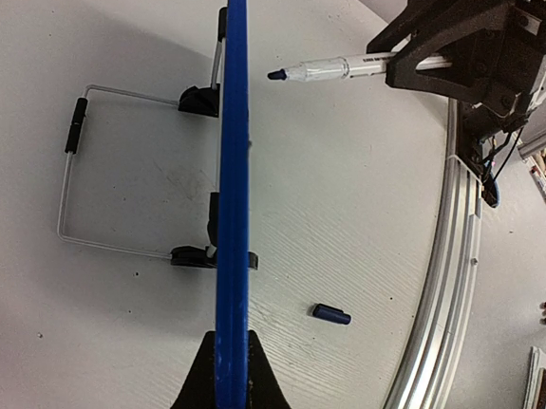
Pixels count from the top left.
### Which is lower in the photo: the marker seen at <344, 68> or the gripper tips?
the gripper tips

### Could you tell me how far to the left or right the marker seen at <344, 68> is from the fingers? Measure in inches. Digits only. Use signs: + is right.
+1.7

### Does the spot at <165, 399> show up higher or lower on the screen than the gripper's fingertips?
lower

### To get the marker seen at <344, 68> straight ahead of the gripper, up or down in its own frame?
up

